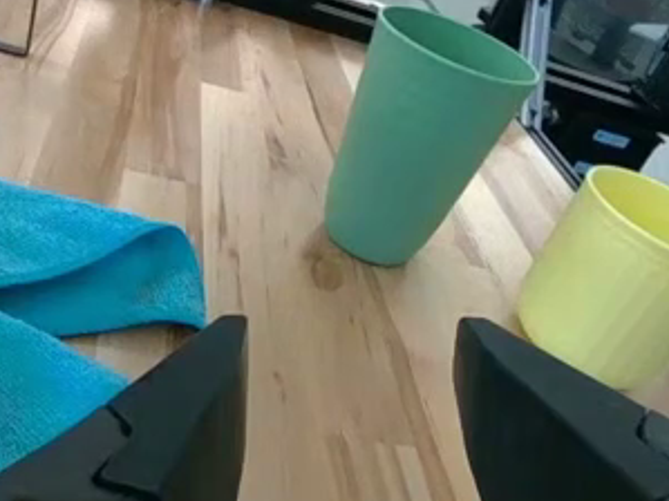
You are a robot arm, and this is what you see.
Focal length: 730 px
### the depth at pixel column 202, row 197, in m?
Estimated at 0.397 metres.

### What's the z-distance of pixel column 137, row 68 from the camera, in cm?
Roughly 50.3 centimetres from the viewpoint.

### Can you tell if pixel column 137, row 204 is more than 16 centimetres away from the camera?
yes

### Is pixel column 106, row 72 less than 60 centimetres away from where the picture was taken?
yes

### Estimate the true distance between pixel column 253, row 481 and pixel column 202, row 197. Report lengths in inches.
About 7.2 inches.

